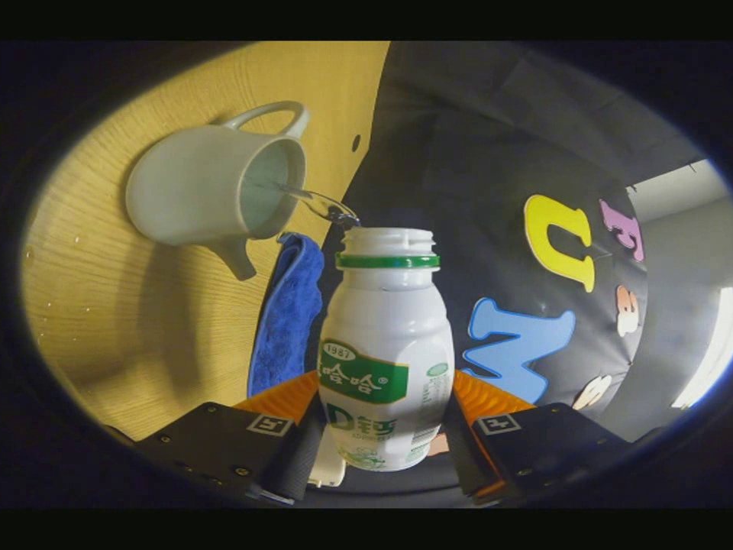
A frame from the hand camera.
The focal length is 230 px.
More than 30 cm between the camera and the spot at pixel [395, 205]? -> Yes.
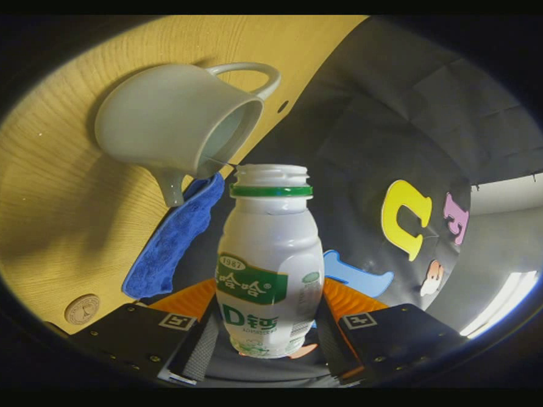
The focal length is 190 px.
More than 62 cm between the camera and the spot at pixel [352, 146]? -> No.
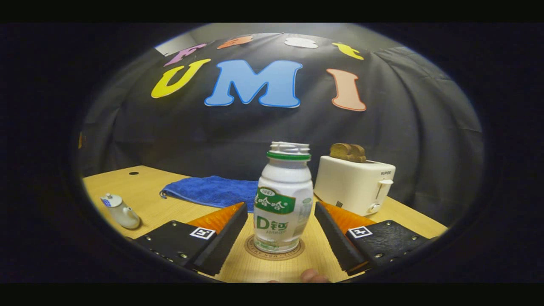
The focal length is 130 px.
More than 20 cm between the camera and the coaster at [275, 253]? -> No.
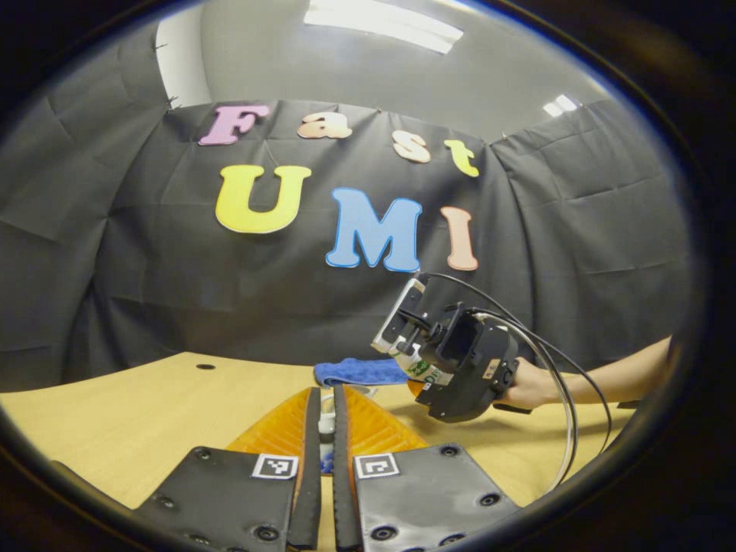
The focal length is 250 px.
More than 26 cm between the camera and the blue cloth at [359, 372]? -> Yes.
